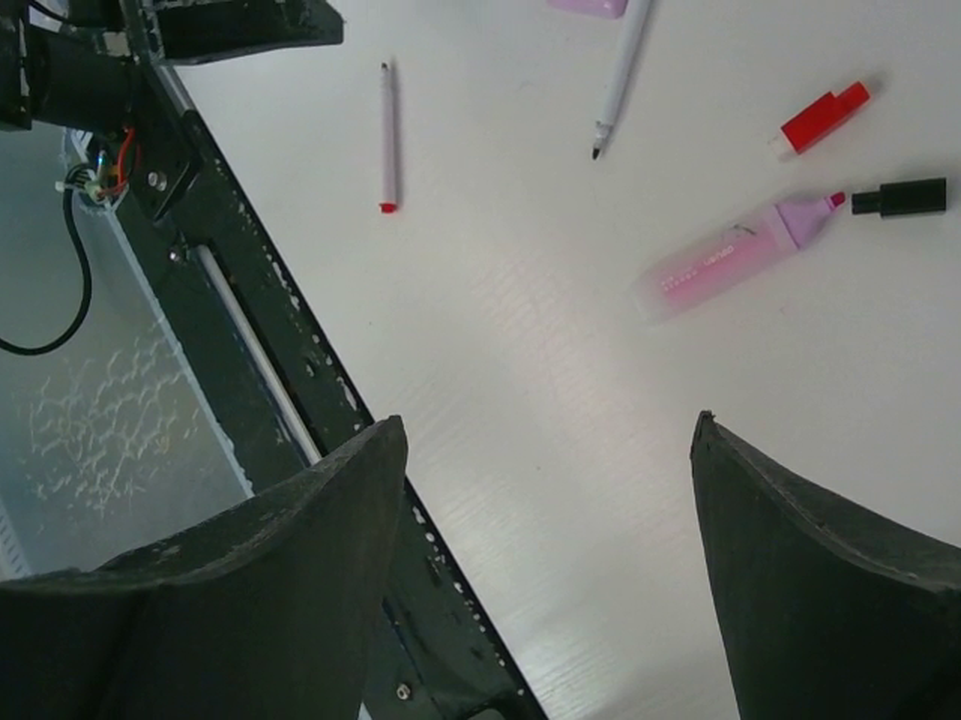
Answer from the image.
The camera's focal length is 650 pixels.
(1) Which of the black cap seen at (x=906, y=198) or the grey-white pen seen at (x=622, y=63) would come nearer the other if slid leftward in the camera's view?
A) the grey-white pen B) the black cap
Solution: B
(2) If a scanner read the photo column by column starting from the right, which would it reach first: the red cap seen at (x=822, y=119) or the grey-white pen seen at (x=622, y=63)?
A) the red cap B) the grey-white pen
Solution: A
(3) Which half of the photo, right or left, would you crop off to keep the black cap seen at (x=906, y=198)?
A) right B) left
Solution: B
(4) To get the pink marker seen at (x=777, y=231) out of the picture by the shortest sideways route, do I slide it right or left?
A) left B) right
Solution: B
